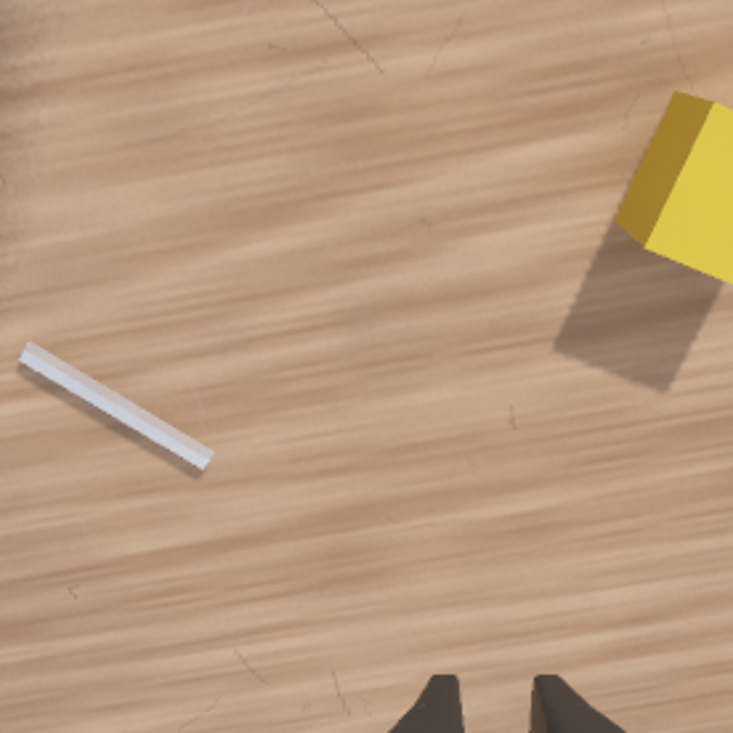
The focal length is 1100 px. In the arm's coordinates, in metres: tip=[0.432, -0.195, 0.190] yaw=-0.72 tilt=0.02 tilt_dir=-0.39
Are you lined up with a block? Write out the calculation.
Block: pixel (729, 195)
Going straight down, the gripper lands at: (438, 390)
Offset right in the image: about 0.045 m
Offset up in the image: about 0.042 m
Image right, in the arm's axes = (cos(yaw), sin(yaw)) = (cos(-0.72), sin(-0.72)) = (0.752, -0.659)
Image up, in the arm's axes = (-sin(yaw), cos(yaw)) = (0.659, 0.752)
Move = offset right * image right + offset up * image up = 0.045 * (0.752, -0.659) + 0.042 * (0.659, 0.752) = (0.062, 0.002) m
Goal = tip + move = (0.432, -0.195) + (0.062, 0.002) = (0.494, -0.193) m
Distance to move = sqrt(0.062^2 + 0.002^2) = 0.062 m
Lined up (within 0.02 m)? 0.062 >= 0.02, so no
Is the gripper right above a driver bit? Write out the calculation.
Driver bit: pixel (115, 405)
Going straight down, the gripper lands at: (438, 390)
Offset right in the image: about -0.060 m
Offset up in the image: about -0.001 m
Image right, in the arm's axes = (cos(yaw), sin(yaw)) = (cos(-0.72), sin(-0.72)) = (0.752, -0.659)
Image up, in the arm's axes = (-sin(yaw), cos(yaw)) = (0.659, 0.752)
Move = offset right * image right + offset up * image up = -0.060 * (0.752, -0.659) + (-0.001) * (0.659, 0.752) = (-0.046, 0.039) m
Goal = tip + move = (0.432, -0.195) + (-0.046, 0.039) = (0.386, -0.156) m
Distance to move = sqrt((-0.046)^2 + 0.039^2) = 0.060 m
Lined up (within 0.02 m)? 0.060 >= 0.02, so no
